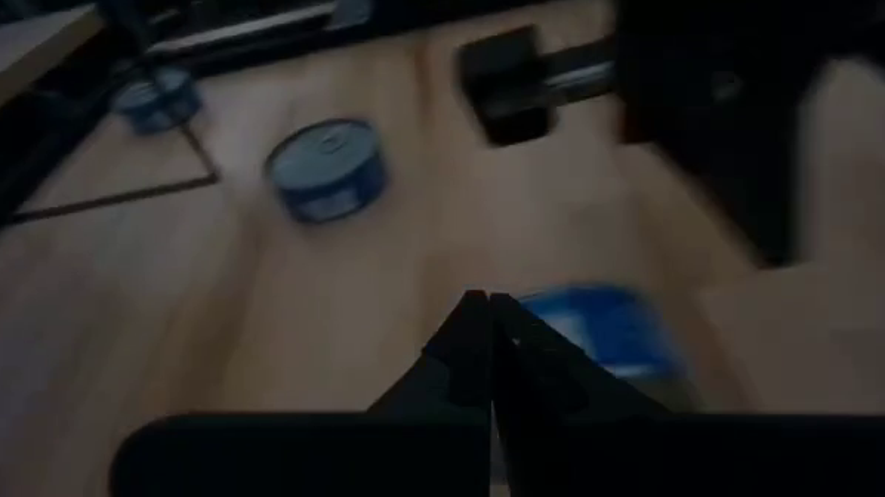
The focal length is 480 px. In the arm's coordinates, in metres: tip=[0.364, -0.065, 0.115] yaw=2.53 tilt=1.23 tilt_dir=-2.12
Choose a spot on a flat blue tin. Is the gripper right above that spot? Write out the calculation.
Flat blue tin: at (327, 169)
Going straight down, the gripper lands: below the image
Error right in the image ≈ -0.111 m
Error up in the image ≈ 0.207 m
Image right, in the arm's axes = (cos(yaw), sin(yaw)) = (cos(2.53), sin(2.53)) = (-0.819, 0.574)
Image up, in the arm's axes = (-sin(yaw), cos(yaw)) = (-0.574, -0.819)
Move = error right · image right + error up · image up = -0.111 · (-0.819, 0.574) + 0.207 · (-0.574, -0.819) = (-0.028, -0.233) m
Target = tip + move = (0.364, -0.065) + (-0.028, -0.233) = (0.336, -0.298) m
Distance to move = √((-0.028)² + (-0.233)²) = 0.235 m
Lined up (within 0.02 m)? 0.235 ≥ 0.02, so no
